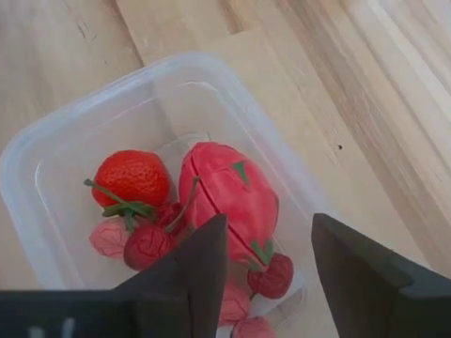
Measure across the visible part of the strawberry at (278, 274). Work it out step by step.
Physical size ≈ 2.4 cm
Endpoints: (254, 291), (292, 265)
Size in the image = √((292 − 254)² + (291 − 265)²) = 46 px
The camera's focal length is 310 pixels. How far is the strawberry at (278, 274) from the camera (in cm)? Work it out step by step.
Distance = focal length × physical size ÷ size in the image = 310 × 2.4 ÷ 46 = 16.2 cm
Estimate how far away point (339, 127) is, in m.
0.21
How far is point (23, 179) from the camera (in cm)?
14.2
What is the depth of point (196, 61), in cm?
16.3
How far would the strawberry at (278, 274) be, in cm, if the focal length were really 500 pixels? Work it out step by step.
Distance = focal length × physical size ÷ size in the image = 500 × 2.4 ÷ 46 = 26.1 cm
